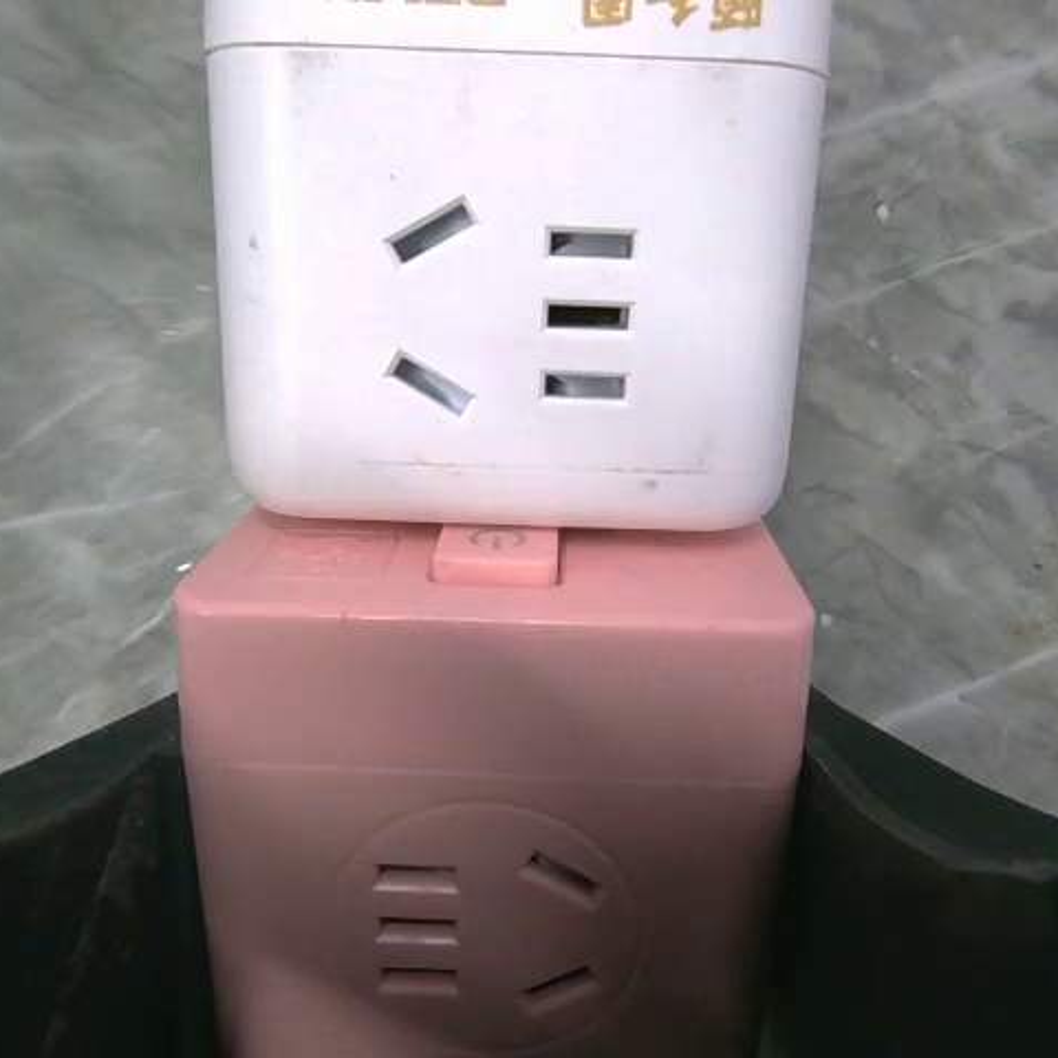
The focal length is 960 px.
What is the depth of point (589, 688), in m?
0.087
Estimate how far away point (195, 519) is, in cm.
18.5
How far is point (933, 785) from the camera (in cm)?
8.4
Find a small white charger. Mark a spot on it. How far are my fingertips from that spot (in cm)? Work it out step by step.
Where the fingertips would meet: pixel (511, 645), depth ≈ 14.9 cm
Small white charger: pixel (514, 170), depth ≈ 8.4 cm
Forward = object depth - fingertip depth = 8.4 - 14.9 = -6.5 cm
Right of the fingertips ≈ 0.3 cm
Down from the fingertips ≈ -5.0 cm
Distance = √(forward² + right² + down²) = √((-6.5)² + 0.3² + (-5.0)²) = 8.2 cm
